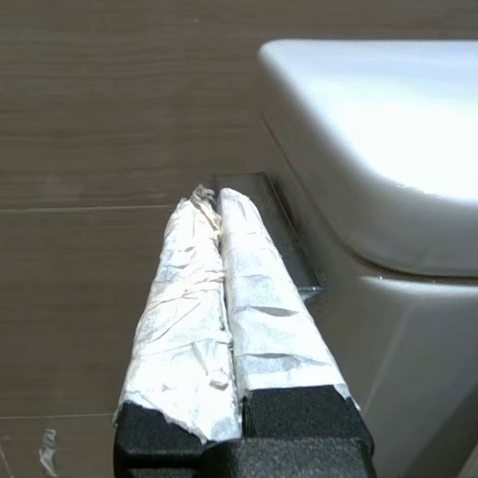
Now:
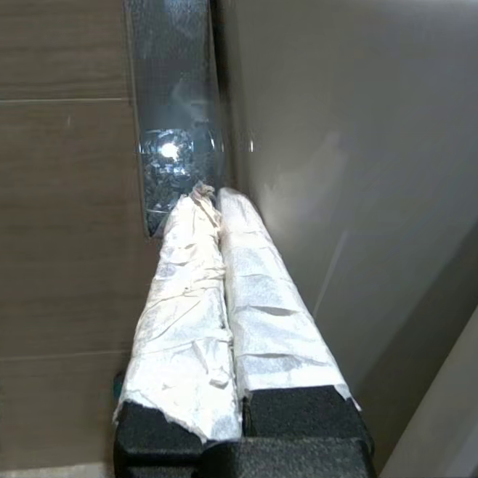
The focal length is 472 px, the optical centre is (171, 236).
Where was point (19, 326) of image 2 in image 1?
[82, 387]
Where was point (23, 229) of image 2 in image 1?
[93, 307]
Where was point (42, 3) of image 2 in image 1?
[124, 137]
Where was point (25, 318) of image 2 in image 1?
[88, 380]
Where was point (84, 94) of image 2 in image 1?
[152, 202]
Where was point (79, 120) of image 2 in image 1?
[147, 222]
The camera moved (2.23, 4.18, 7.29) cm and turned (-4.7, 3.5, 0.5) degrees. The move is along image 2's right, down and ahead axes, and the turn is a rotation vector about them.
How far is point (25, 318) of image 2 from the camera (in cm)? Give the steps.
In image 1: (88, 380)
Lens distortion: small
Without the rotation = (88, 380) rotated by (4.7, -3.5, -0.5) degrees = (61, 341)
Disparity in x = 61 - 25 = 36 px
Pixels from centre = 61 - 171 = -110 px
Depth = (focal length × move right - pixels from centre × move ahead) / disparity = (472 × 2.23 - (-110) × 7.29) / 36 = (1052.56 - (-801.9)) / 36 = 1854.46 / 36 = 51.5 cm
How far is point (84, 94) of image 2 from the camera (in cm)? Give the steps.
In image 1: (152, 202)
Lens distortion: small
Without the rotation = (152, 202) rotated by (4.7, -3.5, -0.5) degrees = (122, 163)
Disparity in y = 163 - 94 = 69 px
Pixels from centre = 163 - 236 = -73 px
Depth = (focal length × move down - pixels from centre × move ahead) / disparity = (472 × 4.18 - (-73) × 7.29) / 69 = (1972.96 - (-532.17)) / 69 = 2505.13 / 69 = 36.3 cm
